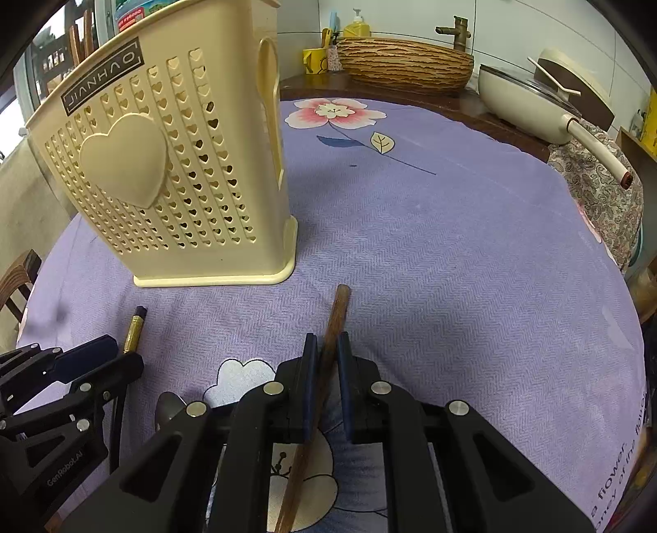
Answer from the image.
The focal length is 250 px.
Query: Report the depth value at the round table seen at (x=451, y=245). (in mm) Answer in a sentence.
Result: Relative to the camera, the round table seen at (x=451, y=245) sits at a depth of 164 millimeters.
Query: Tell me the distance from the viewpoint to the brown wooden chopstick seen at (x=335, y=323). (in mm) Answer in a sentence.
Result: From where the picture was taken, the brown wooden chopstick seen at (x=335, y=323) is about 133 millimeters away.
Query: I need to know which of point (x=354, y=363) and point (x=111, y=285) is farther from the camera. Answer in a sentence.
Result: Given point (x=354, y=363) and point (x=111, y=285), the farther one from the lens is point (x=111, y=285).
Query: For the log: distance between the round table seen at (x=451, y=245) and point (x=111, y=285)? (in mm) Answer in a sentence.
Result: The distance separating the round table seen at (x=451, y=245) and point (x=111, y=285) is roughly 277 millimeters.
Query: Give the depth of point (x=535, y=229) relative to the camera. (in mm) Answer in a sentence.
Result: Along the camera's viewing axis, point (x=535, y=229) is 167 millimeters out.
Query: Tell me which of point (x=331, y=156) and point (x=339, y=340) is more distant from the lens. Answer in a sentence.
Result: Seen from the camera, of point (x=331, y=156) and point (x=339, y=340) the further one is point (x=331, y=156).
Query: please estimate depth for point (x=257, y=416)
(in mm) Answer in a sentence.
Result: The z-distance from the camera to point (x=257, y=416) is 63 millimeters.
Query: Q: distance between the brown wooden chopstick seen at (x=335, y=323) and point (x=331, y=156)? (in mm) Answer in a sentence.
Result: The distance from the brown wooden chopstick seen at (x=335, y=323) to point (x=331, y=156) is 188 millimeters.
